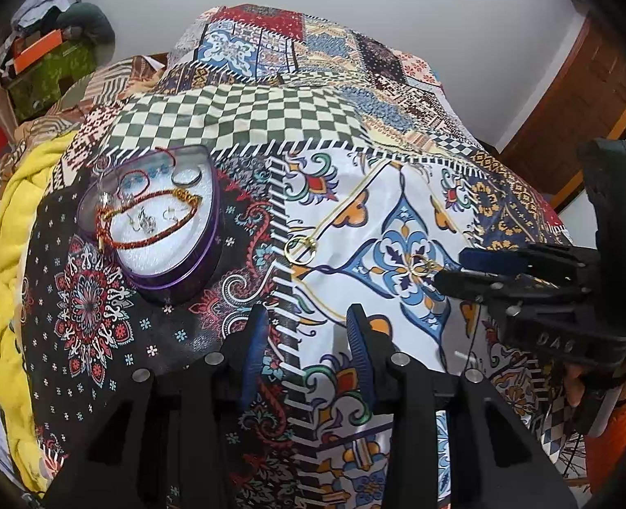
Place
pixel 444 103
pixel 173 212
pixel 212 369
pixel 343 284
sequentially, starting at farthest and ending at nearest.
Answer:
pixel 444 103
pixel 343 284
pixel 173 212
pixel 212 369

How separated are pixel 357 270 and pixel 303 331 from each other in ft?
0.185

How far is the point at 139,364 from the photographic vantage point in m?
0.099

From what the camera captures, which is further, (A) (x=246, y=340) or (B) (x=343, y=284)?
(B) (x=343, y=284)

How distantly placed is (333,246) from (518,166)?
89.91 inches

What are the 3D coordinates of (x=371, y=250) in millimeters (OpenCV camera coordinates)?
(42, -3, 176)

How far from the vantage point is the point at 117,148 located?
150mm

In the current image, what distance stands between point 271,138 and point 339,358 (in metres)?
0.169

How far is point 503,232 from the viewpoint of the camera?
0.718 ft

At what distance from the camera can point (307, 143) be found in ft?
0.618

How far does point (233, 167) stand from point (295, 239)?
3.11 inches

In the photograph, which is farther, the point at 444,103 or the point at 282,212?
the point at 444,103

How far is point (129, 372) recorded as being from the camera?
0.315ft

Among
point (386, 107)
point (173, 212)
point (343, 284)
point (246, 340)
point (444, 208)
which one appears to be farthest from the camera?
point (386, 107)

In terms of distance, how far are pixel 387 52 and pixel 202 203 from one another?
725 millimetres

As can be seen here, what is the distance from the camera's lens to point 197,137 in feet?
0.604

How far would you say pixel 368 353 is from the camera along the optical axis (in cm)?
8.5

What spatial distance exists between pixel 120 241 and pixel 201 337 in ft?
0.220

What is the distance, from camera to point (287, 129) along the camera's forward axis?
190 millimetres

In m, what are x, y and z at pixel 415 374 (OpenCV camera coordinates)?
(0.033, 0.039, 0.070)

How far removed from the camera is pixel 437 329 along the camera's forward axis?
0.155 metres

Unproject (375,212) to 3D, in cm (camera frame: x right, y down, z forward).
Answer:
(4.7, -3.2, 18.5)

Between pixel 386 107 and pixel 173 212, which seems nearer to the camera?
pixel 173 212
